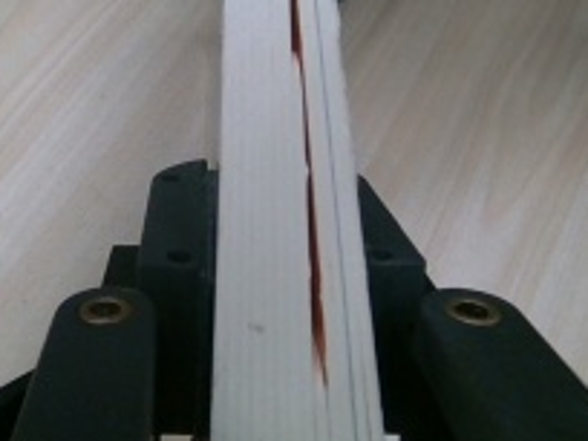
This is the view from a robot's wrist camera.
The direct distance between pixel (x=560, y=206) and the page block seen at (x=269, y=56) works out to 163 mm.
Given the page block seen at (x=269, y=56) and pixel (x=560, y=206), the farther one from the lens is pixel (x=560, y=206).
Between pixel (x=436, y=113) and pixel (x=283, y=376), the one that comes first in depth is pixel (x=283, y=376).
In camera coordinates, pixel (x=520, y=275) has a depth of 215 mm.
